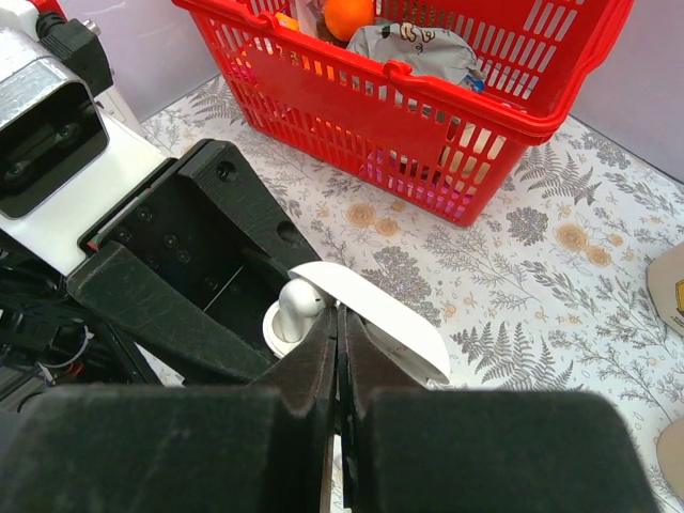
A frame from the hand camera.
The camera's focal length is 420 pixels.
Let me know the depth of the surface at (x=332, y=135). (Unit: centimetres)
Roughly 54.6 cm.
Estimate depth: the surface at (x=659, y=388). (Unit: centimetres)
I'd estimate 48.0 cm.
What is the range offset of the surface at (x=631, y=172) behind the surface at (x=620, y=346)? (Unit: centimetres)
by 11.0 cm
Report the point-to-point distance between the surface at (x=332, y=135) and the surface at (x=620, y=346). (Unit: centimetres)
roughly 44.1 cm
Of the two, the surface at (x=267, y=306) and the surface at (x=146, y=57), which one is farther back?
That would be the surface at (x=146, y=57).
